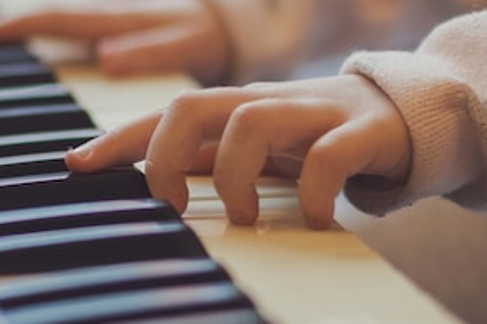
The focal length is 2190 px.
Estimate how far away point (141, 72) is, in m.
1.070
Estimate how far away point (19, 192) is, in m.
0.851
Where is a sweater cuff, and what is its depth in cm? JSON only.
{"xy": [425, 128], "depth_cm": 85.6}
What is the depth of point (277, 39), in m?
1.143
